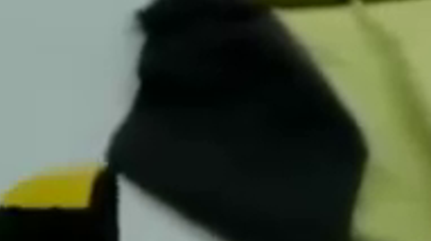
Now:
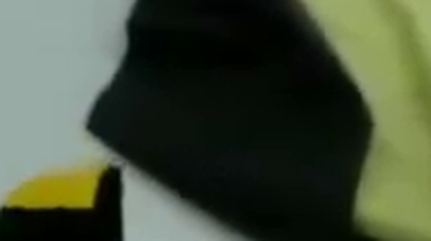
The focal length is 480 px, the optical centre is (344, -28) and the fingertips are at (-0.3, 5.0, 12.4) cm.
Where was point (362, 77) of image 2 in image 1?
[353, 103]
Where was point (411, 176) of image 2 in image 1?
[403, 194]
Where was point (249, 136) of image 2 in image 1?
[250, 164]
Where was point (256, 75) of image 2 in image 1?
[254, 108]
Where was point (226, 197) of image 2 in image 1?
[227, 215]
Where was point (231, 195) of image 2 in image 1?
[234, 217]
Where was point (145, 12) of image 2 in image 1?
[150, 58]
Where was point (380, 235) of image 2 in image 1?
out of view
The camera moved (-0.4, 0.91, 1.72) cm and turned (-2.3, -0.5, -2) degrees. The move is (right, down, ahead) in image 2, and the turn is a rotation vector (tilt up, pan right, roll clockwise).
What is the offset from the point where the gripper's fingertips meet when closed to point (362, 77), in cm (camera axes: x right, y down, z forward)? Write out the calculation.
In image 1: (353, 103)
Lens distortion: small
Corrected for the turn = (353, 103) rotated by (2.3, 0.5, 2) degrees = (353, 83)
Parallax in x = 353 - 362 = -9 px, too small to triangulate
Depth by eye ≈ 24.2 cm
Right of the camera = (x - centre x) * depth / focal length = (362 - 344) * 24.2 / 480 = 0.9 cm
Down from the camera = (y - centre y) * depth / focal length = (77 - (-28)) * 24.2 / 480 = 5.3 cm
Offset = (right, down, depth) - fingertips = (0.9, 5.3, 24.2) - (-0.3, 5.0, 12.4) = (1.2, 0.3, 11.8) cm
Between the fingers? no
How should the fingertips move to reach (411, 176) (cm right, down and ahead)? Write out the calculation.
In image 1: (403, 194)
Lens distortion: too large to triangulate
Depth by eye ≈ 18.4 cm
Right of the camera ≈ 2.8 cm
Down from the camera ≈ 8.5 cm
Offset = (right, down, depth) - fingertips = (2.8, 8.5, 18.4) - (-0.3, 5.0, 12.4) = (3.1, 3.5, 6.0) cm
Between the fingers? no
